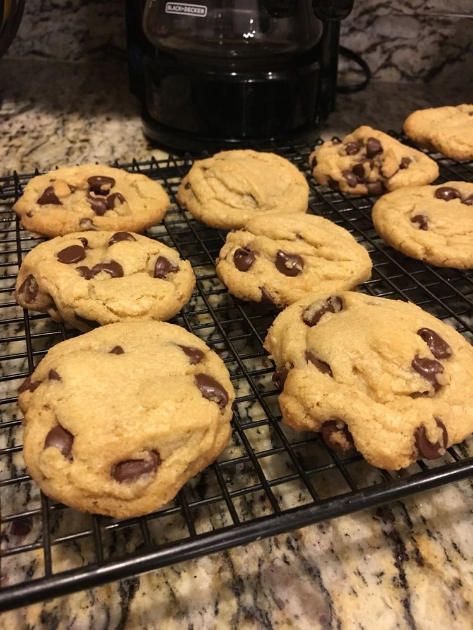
> How far from the camera would you say the large cookie at x=125, y=418 is?
0.255 meters
> How far from the camera would you say the chocolate chip at x=135, y=468 is?
0.249 meters
> How far from the camera would you say the surface at x=446, y=412 is?
0.275 meters
> How far from the camera would you say the surface at x=90, y=202 is?
0.374 meters
> How far from the camera would you say the surface at x=314, y=278 is?
0.337 meters
> How far from the camera would you say the surface at x=157, y=410 is?
0.259 meters
> How far apart are the large cookie at x=125, y=418 and the chocolate chip at x=135, y=468 in real space, point to point?
0.017 meters
